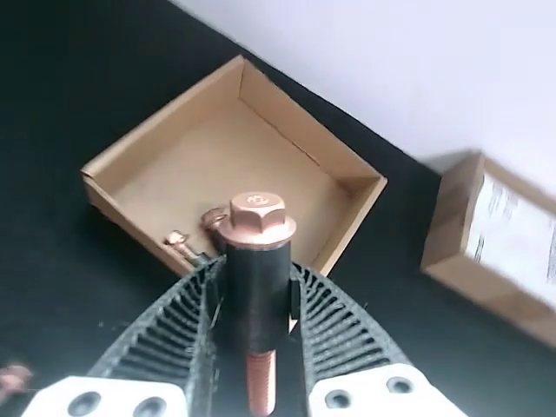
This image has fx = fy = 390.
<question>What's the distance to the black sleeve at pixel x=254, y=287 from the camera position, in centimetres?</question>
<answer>11.5 cm</answer>
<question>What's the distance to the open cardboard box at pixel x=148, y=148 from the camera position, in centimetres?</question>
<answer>27.5 cm</answer>
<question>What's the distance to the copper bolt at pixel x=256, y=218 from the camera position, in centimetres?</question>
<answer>10.8 cm</answer>
